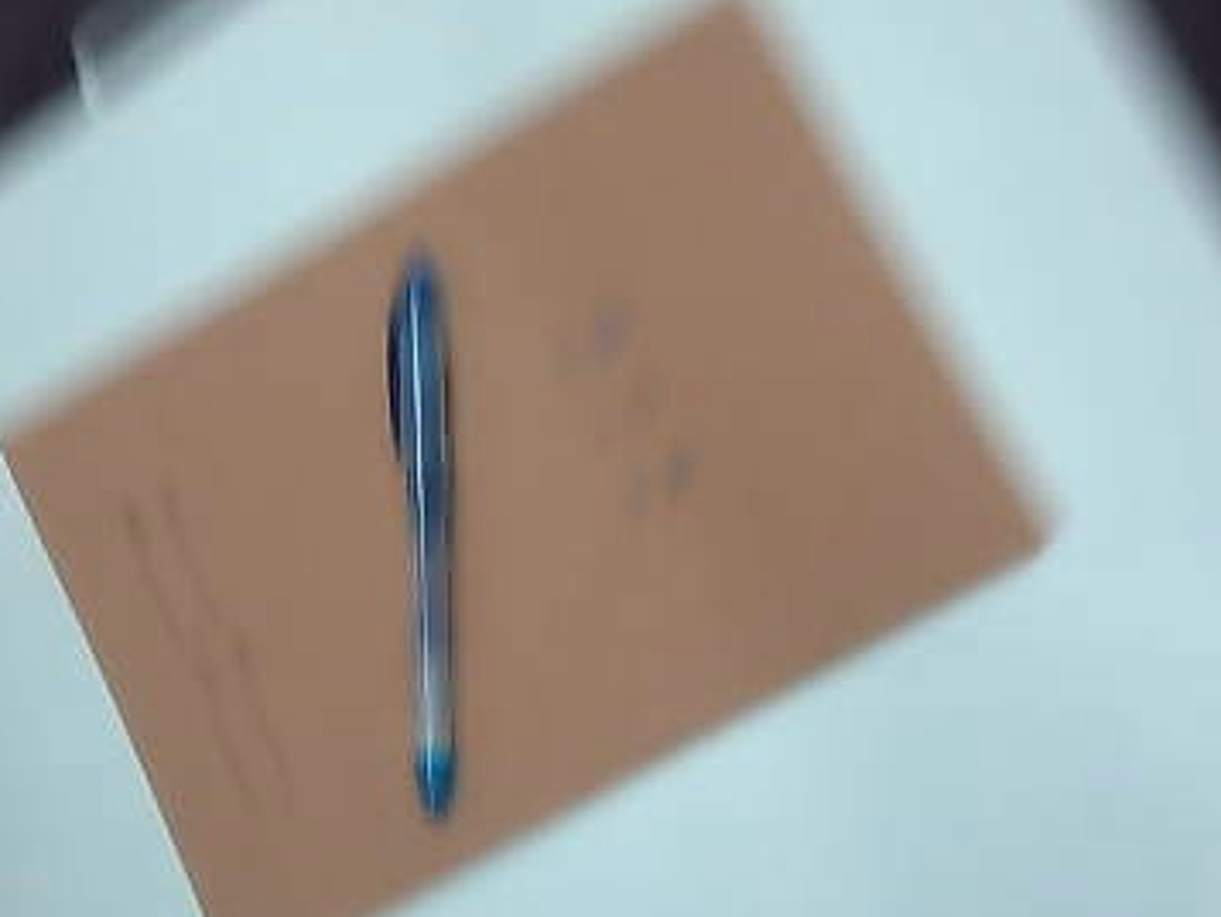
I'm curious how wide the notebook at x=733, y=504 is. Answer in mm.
approx. 175 millimetres

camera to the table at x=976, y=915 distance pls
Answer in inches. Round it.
approx. 16 inches

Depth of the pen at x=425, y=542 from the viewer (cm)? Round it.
approx. 43 centimetres

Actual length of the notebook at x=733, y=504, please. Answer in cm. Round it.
approx. 25 centimetres

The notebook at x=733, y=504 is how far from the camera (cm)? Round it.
approx. 42 centimetres

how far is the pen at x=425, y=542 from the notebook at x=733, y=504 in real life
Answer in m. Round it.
approx. 0.09 metres

